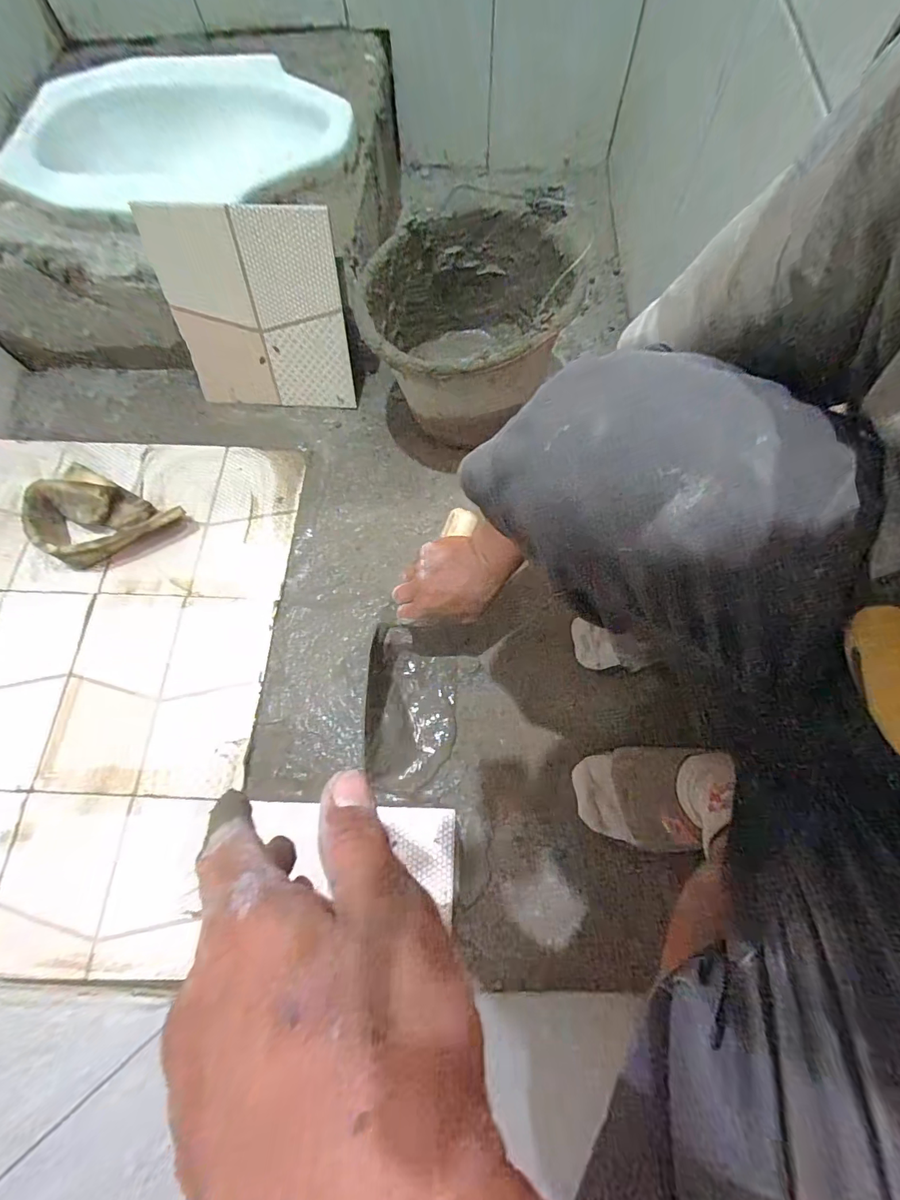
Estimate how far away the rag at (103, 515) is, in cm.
60.7
